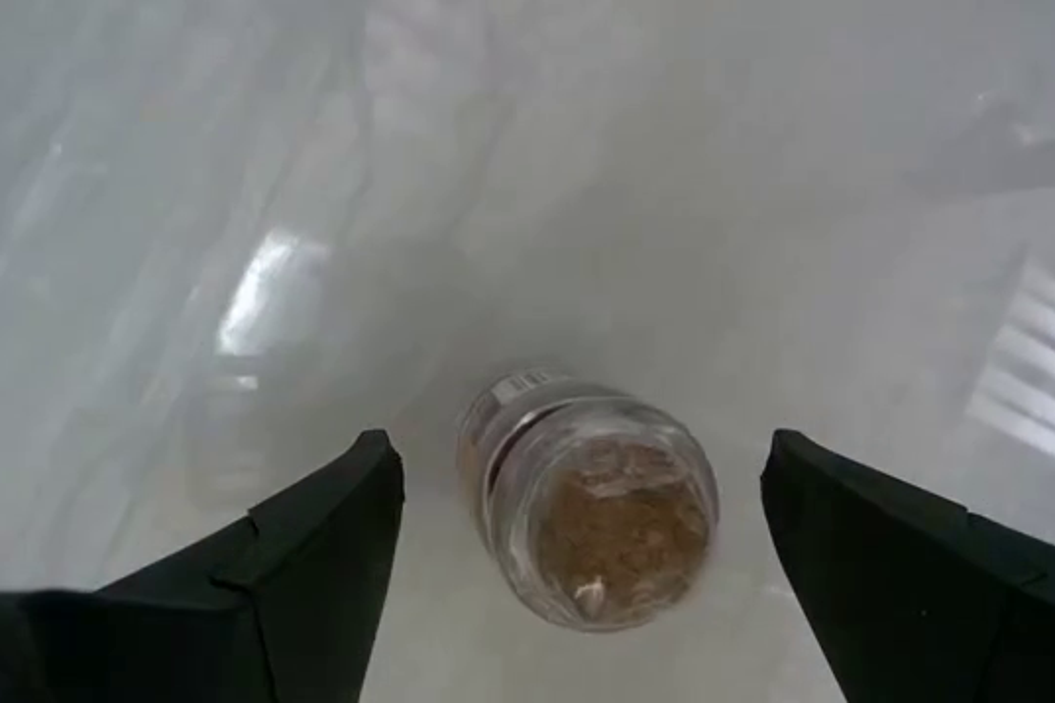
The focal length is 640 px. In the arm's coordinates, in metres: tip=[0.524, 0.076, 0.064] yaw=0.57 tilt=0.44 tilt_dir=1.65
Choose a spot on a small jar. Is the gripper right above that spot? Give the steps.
Small jar: at (594, 509)
Spot straight below the gripper: (581, 466)
Offset right in the image ≈ -0.003 m
Offset up in the image ≈ -0.004 m
Image right, in the arm's axes = (cos(yaw), sin(yaw)) = (cos(0.57), sin(0.57)) = (0.842, 0.540)
Image up, in the arm's axes = (-sin(yaw), cos(yaw)) = (-0.540, 0.842)
Move = offset right × image right + offset up × image up = -0.003 × (0.842, 0.540) + (-0.004) × (-0.540, 0.842) = (0.000, -0.005) m
Target = tip + move = (0.524, 0.076) + (0.000, -0.005) = (0.524, 0.071) m
Length of the move = √(0.000² + (-0.005)²) = 0.005 m
Lined up (within 0.02 m)? 0.005 < 0.02, so yes
